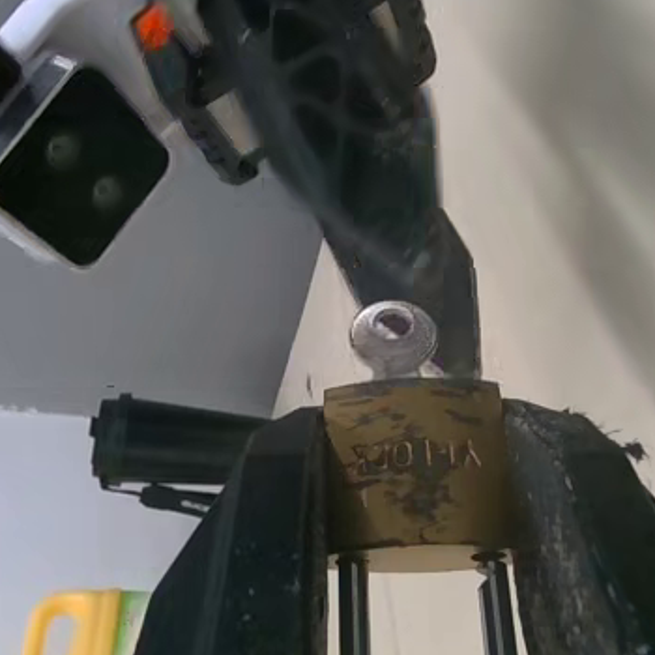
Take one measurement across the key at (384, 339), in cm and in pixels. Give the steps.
Physical size ≈ 1.3 cm
Edges: (350, 339), (436, 339)
Apparent size = 436 − 350 = 86 px
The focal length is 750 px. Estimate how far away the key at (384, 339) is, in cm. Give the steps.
Depth = focal length × physical size / apparent size = 750 × 1.3 / 86 = 11.3 cm
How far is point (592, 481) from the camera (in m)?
0.072
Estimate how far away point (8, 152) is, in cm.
16.7
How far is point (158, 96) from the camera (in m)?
0.175
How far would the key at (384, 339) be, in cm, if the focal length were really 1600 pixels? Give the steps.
Depth = focal length × physical size / apparent size = 1600 × 1.3 / 86 = 24.2 cm
